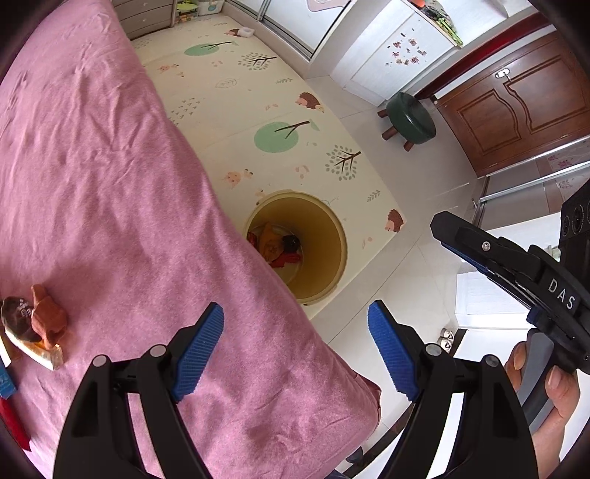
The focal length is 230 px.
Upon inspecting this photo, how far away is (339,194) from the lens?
970 millimetres

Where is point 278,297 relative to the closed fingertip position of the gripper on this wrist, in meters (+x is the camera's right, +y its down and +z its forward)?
(-0.021, 0.027, 0.141)

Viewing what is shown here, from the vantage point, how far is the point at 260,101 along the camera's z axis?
0.90 metres

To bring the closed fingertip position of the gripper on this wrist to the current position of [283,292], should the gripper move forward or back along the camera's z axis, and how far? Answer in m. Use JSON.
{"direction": "forward", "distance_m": 0.155}

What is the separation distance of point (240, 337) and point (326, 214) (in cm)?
45.1

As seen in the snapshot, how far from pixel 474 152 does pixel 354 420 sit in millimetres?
2566

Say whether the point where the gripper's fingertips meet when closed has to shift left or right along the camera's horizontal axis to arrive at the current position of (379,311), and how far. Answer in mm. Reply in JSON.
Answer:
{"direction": "right", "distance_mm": 40}

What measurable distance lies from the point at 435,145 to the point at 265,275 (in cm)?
190.0

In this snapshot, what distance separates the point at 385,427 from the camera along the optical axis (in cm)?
91.4

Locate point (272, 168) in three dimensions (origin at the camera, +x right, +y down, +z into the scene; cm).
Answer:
(-9.5, -31.0, 86.9)

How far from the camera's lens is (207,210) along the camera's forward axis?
0.25m

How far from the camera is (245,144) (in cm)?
83.9

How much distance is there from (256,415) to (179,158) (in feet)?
1.11

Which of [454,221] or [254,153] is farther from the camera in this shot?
[254,153]

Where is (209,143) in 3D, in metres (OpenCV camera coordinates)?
(-0.339, -0.404, 0.780)

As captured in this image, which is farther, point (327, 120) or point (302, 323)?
point (327, 120)

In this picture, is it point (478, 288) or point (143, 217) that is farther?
point (478, 288)

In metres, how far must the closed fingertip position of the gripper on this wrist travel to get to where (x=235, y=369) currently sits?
0.16

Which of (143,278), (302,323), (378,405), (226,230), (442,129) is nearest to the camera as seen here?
(143,278)

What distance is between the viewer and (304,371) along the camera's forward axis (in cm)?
25.5

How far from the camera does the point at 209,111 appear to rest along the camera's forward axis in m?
0.80

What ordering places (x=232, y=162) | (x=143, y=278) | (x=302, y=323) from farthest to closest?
(x=232, y=162) > (x=302, y=323) > (x=143, y=278)

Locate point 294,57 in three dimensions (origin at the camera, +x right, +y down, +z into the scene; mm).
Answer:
(-12, -1076, 958)

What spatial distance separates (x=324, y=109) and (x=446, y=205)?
3.553ft

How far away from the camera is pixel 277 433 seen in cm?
22.5

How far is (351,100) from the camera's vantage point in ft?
3.78

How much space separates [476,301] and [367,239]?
0.94m
